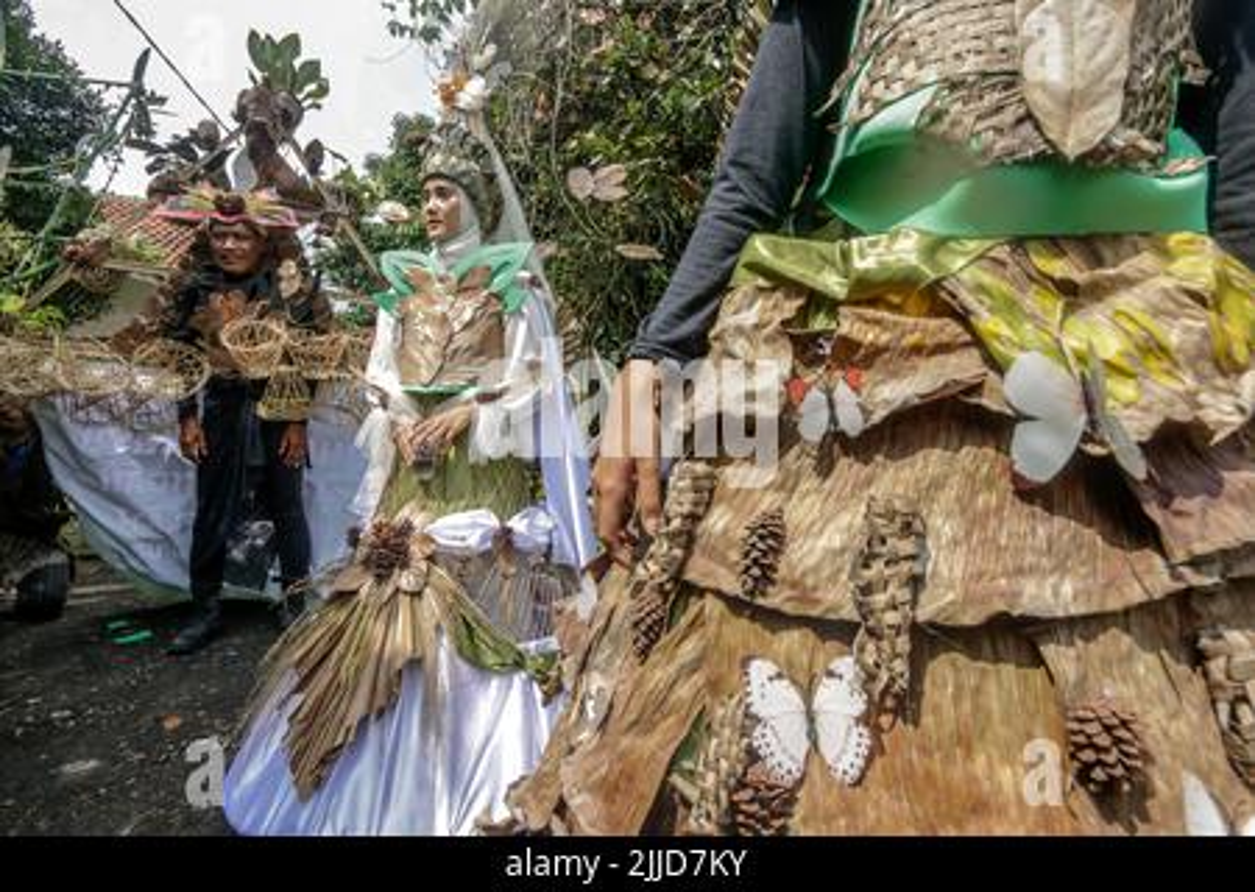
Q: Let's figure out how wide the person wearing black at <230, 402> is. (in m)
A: 0.44 meters
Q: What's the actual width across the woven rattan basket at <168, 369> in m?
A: Maybe 0.25 meters.
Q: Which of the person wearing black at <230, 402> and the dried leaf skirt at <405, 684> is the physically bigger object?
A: bigger is the person wearing black
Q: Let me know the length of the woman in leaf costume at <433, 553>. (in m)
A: I make the woman in leaf costume at <433, 553> about 1.65 meters.
